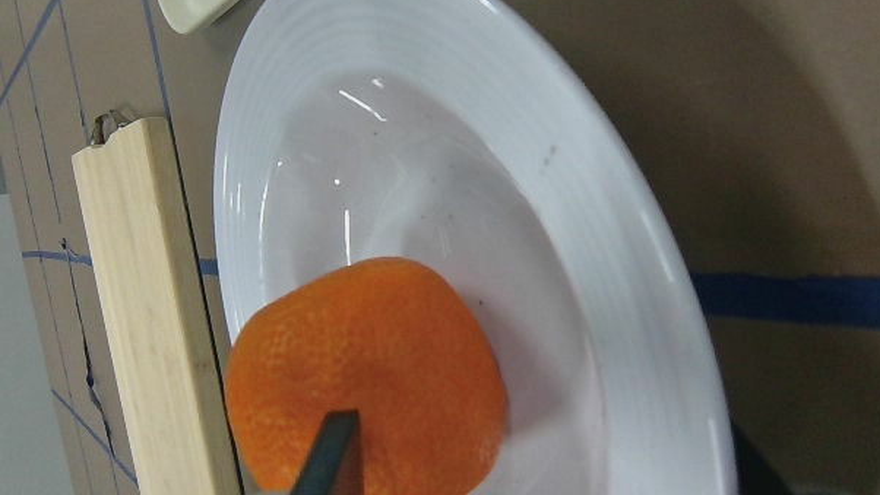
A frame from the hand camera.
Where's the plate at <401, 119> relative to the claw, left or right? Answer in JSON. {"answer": "left"}
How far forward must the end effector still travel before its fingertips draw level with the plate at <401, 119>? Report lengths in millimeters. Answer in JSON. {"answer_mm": 42}
